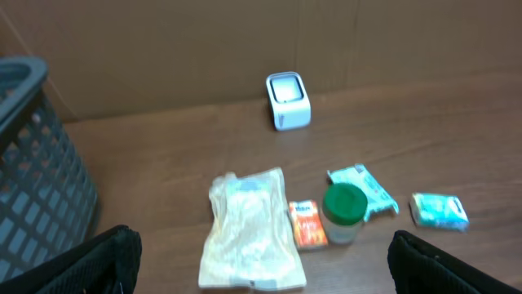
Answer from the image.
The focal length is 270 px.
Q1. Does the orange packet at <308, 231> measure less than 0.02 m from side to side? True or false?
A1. False

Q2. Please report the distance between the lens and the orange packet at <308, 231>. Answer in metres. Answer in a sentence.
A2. The camera is separated from the orange packet at <308, 231> by 0.429 m.

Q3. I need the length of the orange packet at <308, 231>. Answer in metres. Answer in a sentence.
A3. Judging from the image, the orange packet at <308, 231> is about 0.078 m long.

